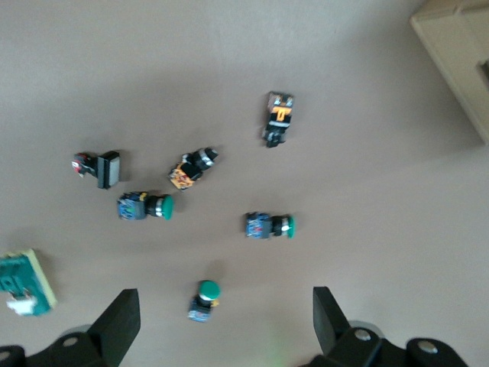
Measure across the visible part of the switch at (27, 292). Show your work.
Actual size ≈ 12.2 cm
Opposite edges: (8, 253), (38, 315)
Size in pixels = √((38 - 8)² + (315 - 253)²) = 69 px
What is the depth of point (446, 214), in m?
0.518
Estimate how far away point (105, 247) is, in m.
0.506
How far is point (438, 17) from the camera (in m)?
0.342
